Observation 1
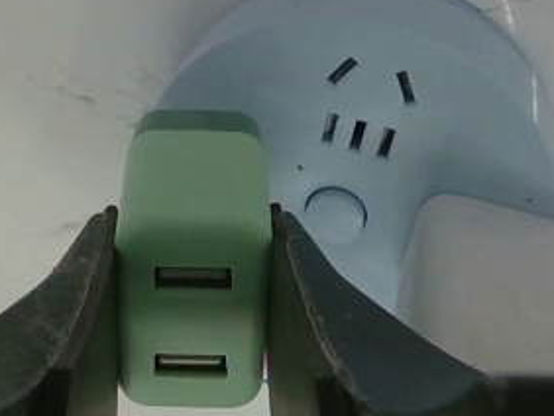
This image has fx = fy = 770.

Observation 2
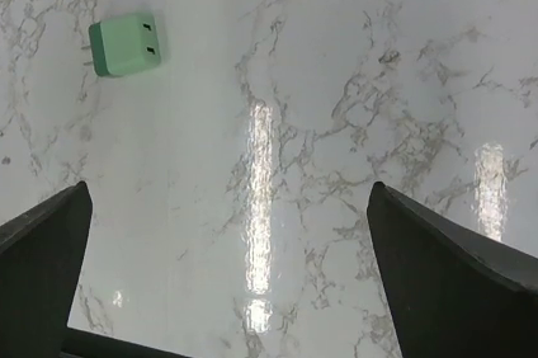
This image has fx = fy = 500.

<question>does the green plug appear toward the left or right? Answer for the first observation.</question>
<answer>left</answer>
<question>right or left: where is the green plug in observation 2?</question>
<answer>left</answer>
